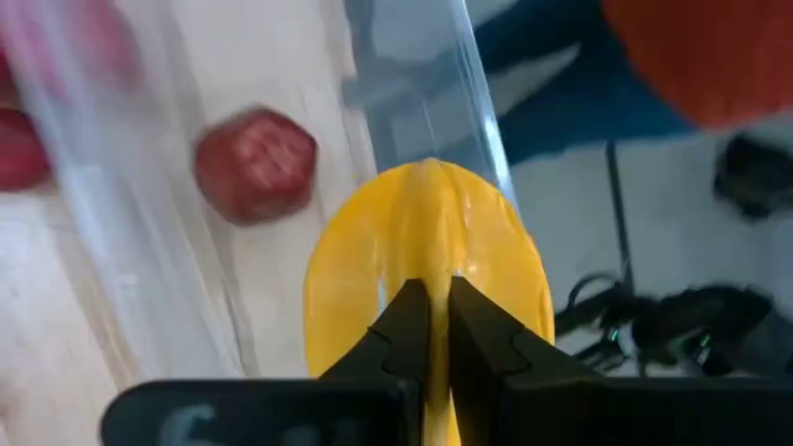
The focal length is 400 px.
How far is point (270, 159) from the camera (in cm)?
24.5
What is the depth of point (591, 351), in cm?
45.2
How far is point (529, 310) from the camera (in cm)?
12.3
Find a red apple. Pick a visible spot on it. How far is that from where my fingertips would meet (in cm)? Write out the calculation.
Where the fingertips would meet: at (436, 297), depth: about 11.0 cm
Red apple: at (22, 155), depth: about 21.8 cm
Ahead = object depth - fingertip depth = 21.8 - 11.0 = 10.8 cm
Right of the fingertips: about -21.7 cm
Down from the fingertips: about -5.9 cm
Total distance = sqrt(ahead^2 + right^2 + down^2) = sqrt(10.8^2 + (-21.7)^2 + (-5.9)^2) = 24.9 cm
